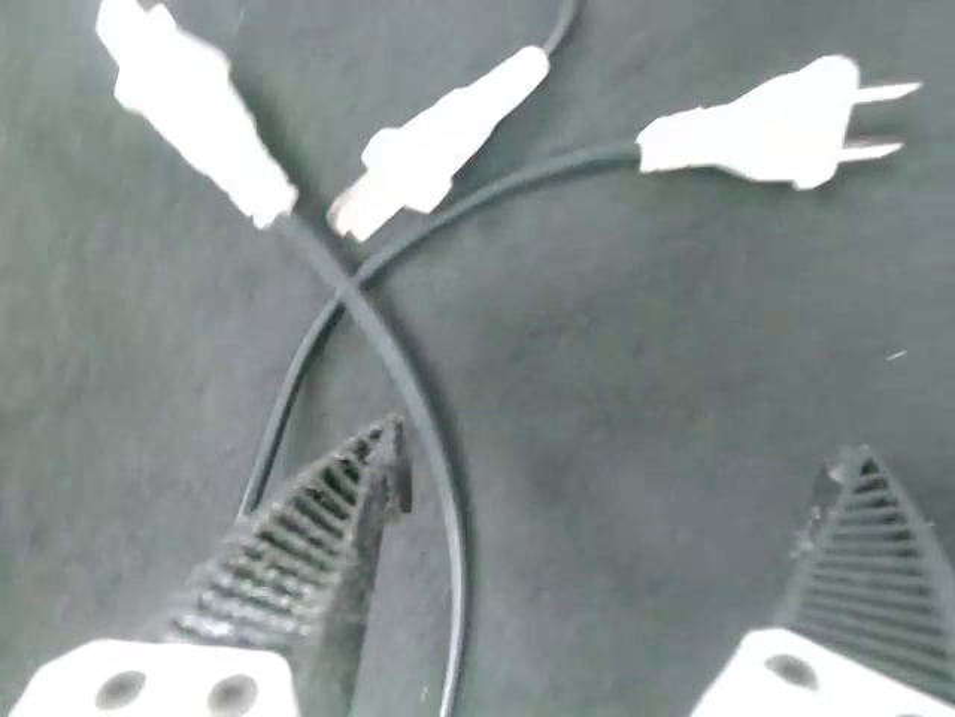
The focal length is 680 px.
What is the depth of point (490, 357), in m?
0.158
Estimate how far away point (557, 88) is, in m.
0.163
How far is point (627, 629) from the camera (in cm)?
15.4
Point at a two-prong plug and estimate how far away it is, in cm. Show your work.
Position in the image: (769, 129)
Edges: (764, 83), (804, 189)
Apparent size = √((804 - 764)² + (189 - 83)²) = 113 px
Actual size ≈ 2.6 cm
Depth = focal length × actual size / apparent size = 680 × 2.6 / 113 = 15.6 cm
